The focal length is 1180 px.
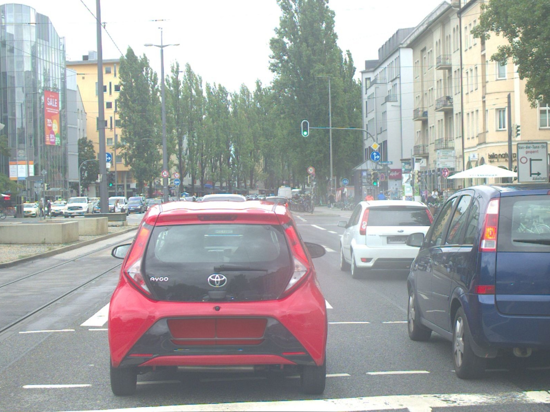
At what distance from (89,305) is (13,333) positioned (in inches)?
130

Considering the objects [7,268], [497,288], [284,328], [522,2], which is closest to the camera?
[284,328]

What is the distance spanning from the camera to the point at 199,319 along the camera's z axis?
8.11 m

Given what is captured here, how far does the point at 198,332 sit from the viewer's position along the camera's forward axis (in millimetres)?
8070

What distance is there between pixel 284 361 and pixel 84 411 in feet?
4.78

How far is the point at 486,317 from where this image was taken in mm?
9074

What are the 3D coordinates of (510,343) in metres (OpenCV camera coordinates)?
(1.75, 1.02, 8.79)

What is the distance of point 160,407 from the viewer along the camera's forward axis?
832 centimetres

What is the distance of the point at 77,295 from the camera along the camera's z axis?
18.1 metres

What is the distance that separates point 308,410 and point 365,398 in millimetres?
685

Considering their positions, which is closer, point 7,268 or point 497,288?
point 497,288

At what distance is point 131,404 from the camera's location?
27.2 ft

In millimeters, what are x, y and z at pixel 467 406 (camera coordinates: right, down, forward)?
(1391, 1439, 8542)

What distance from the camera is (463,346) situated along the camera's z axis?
32.7 feet

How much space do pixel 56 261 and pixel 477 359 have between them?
1956cm

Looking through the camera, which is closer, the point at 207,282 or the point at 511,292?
the point at 207,282

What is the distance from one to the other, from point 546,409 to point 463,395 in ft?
2.39

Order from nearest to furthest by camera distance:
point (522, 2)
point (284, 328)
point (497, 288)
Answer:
point (284, 328)
point (497, 288)
point (522, 2)

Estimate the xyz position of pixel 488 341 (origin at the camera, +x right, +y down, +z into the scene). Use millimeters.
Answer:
(1625, 1025, 8987)

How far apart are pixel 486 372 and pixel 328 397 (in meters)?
1.46

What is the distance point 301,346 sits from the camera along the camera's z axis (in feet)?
26.6

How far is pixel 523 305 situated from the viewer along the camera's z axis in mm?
8831
